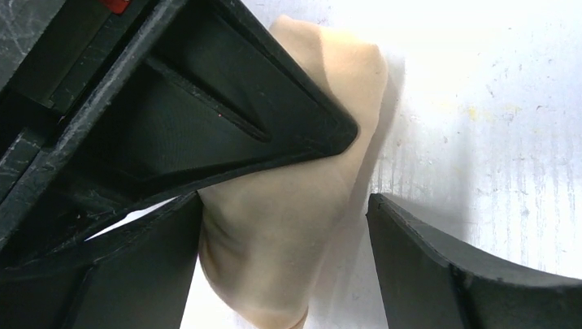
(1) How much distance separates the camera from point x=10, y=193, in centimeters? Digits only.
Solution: 7.8
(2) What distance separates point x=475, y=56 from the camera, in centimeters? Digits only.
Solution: 13.9
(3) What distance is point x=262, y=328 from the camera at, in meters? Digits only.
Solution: 0.134
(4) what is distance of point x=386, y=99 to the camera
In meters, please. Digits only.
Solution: 0.152
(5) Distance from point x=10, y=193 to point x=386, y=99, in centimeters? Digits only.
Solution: 13.2
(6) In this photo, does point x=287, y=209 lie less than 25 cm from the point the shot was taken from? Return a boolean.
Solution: true
